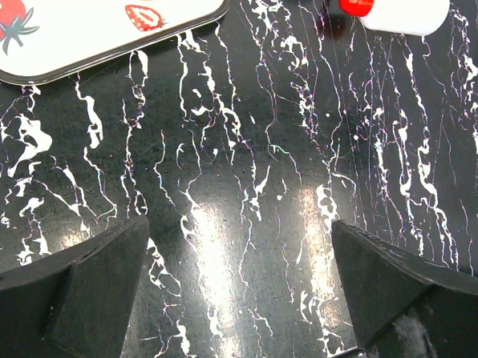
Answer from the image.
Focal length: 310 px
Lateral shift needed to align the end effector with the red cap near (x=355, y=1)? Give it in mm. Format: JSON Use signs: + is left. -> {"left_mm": -135}
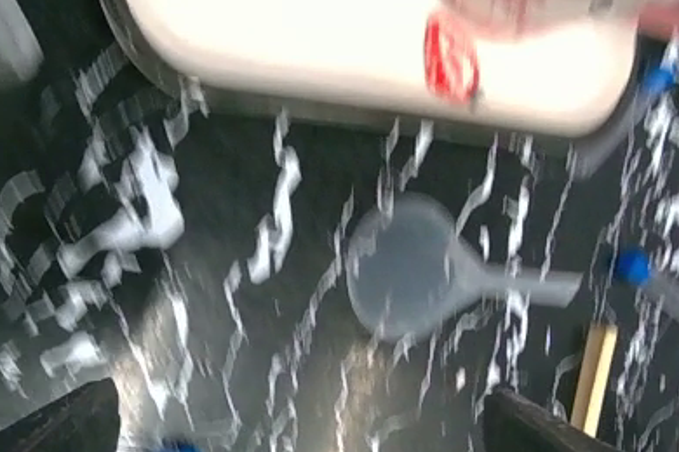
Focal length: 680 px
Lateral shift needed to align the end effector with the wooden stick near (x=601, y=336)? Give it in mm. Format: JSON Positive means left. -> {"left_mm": -158}
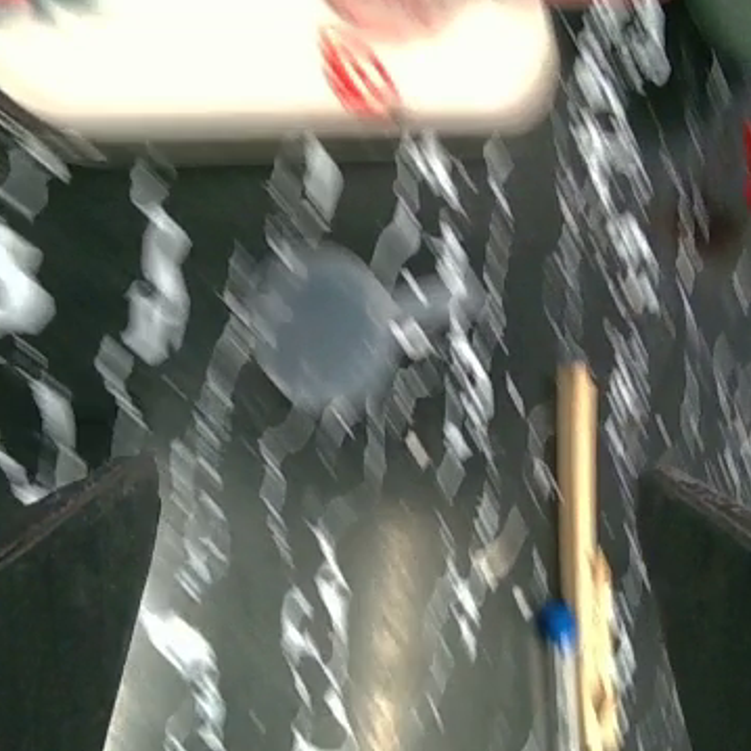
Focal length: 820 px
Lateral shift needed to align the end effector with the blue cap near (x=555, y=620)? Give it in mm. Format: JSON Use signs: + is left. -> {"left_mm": -68}
